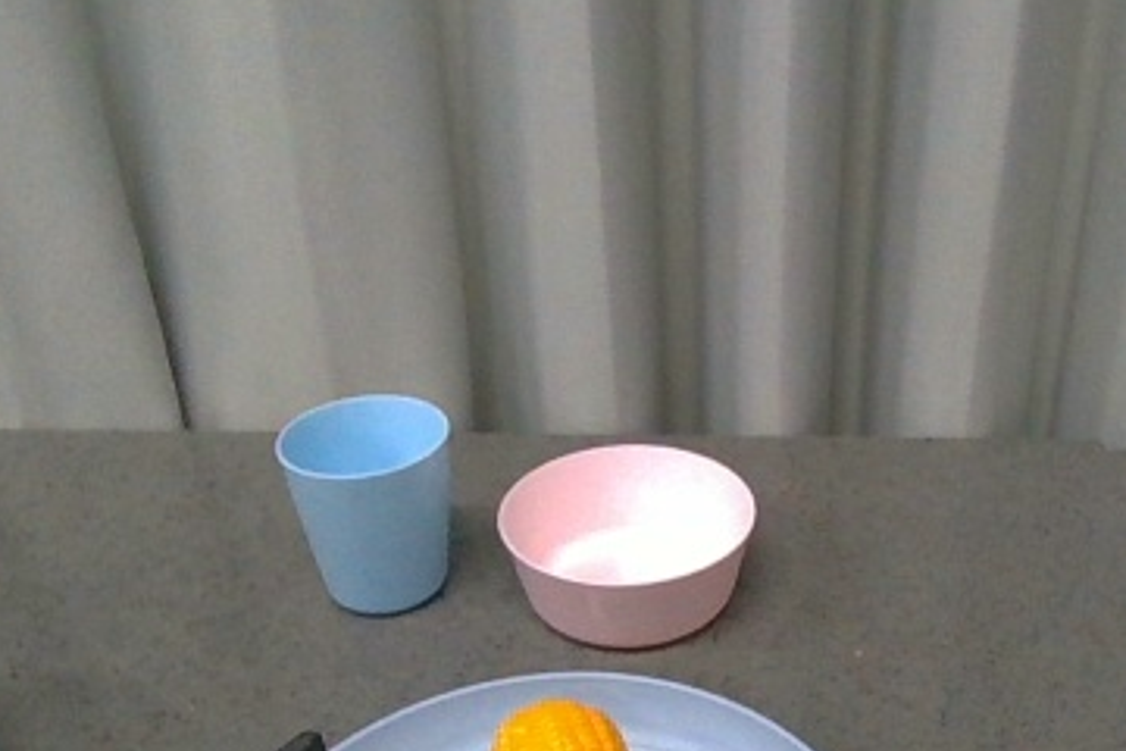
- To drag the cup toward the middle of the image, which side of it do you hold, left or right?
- right
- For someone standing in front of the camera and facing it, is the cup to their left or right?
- right
